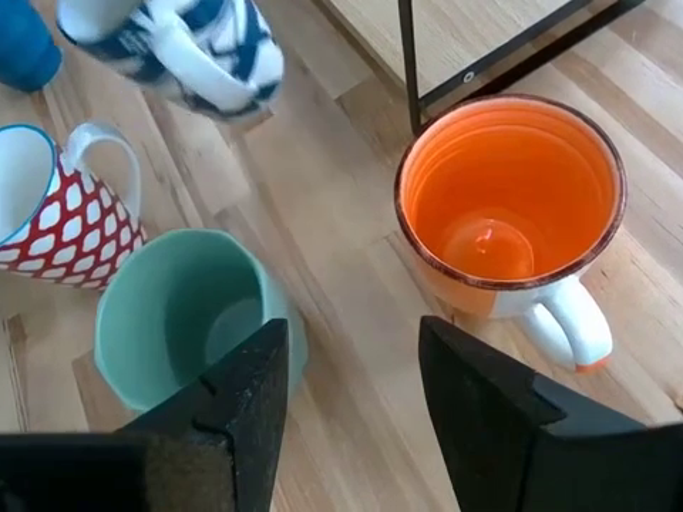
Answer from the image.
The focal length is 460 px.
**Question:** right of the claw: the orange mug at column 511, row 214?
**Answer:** Yep.

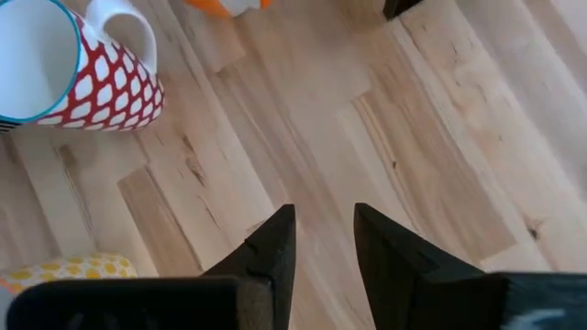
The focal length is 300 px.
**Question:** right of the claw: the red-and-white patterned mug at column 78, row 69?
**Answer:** Nope.

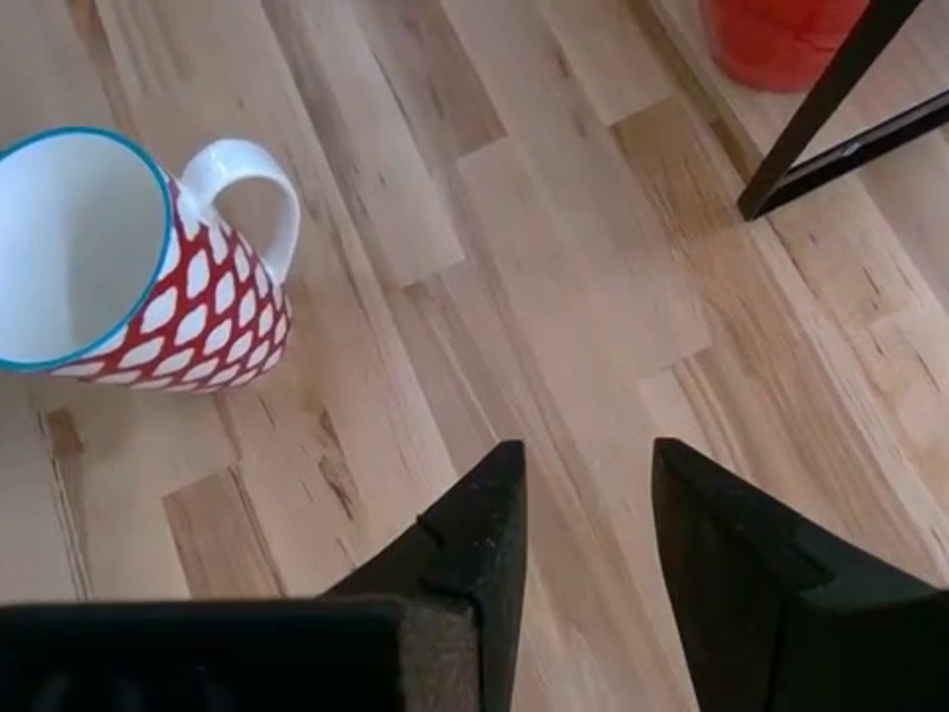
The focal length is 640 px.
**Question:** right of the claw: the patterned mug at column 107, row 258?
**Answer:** Nope.

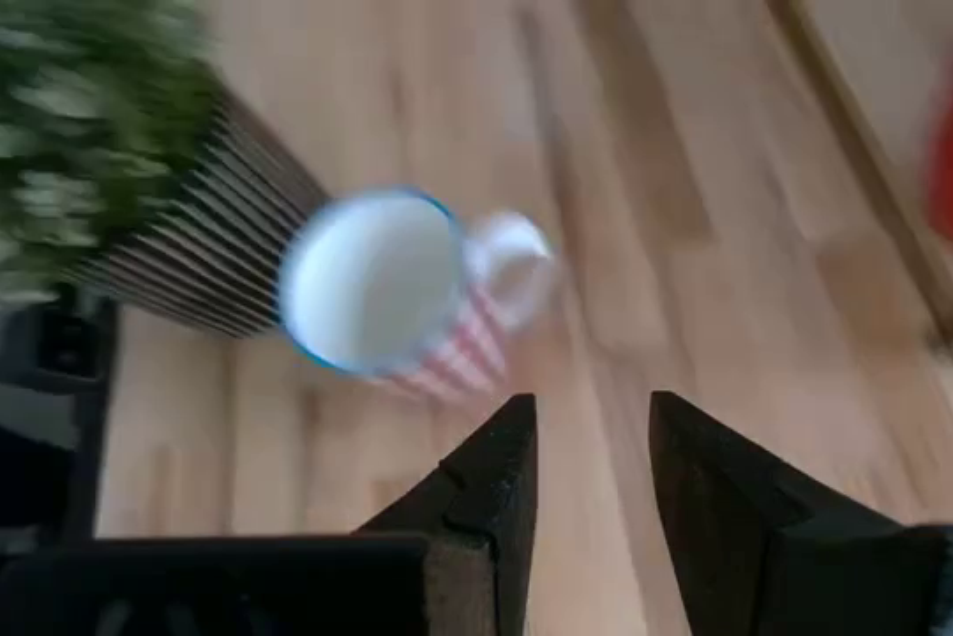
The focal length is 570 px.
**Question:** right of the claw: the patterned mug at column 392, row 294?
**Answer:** Nope.

